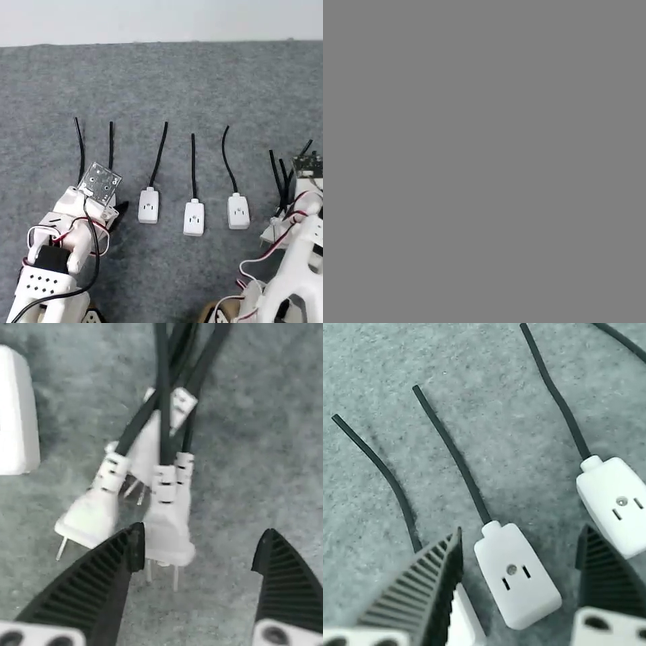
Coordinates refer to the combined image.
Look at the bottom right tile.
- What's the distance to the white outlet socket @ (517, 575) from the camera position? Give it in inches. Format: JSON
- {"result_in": 6.2}
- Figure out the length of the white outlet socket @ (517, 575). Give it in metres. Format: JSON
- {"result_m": 0.058}
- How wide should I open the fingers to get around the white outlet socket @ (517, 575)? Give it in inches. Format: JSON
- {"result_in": 1.2}
